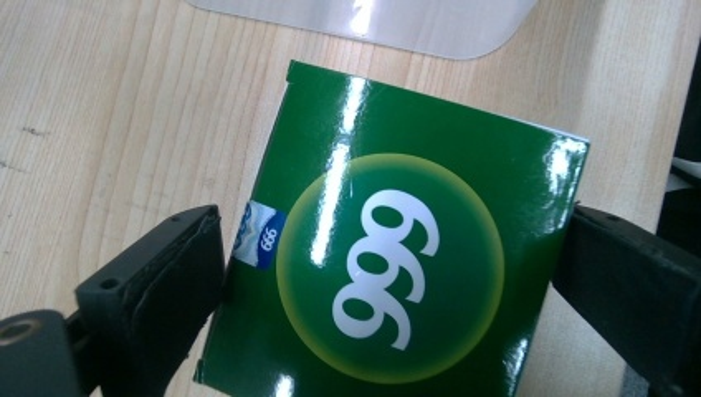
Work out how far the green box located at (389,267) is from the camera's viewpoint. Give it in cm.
The estimated depth of the green box located at (389,267) from the camera is 8.6 cm.
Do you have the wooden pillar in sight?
nope
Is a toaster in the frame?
nope
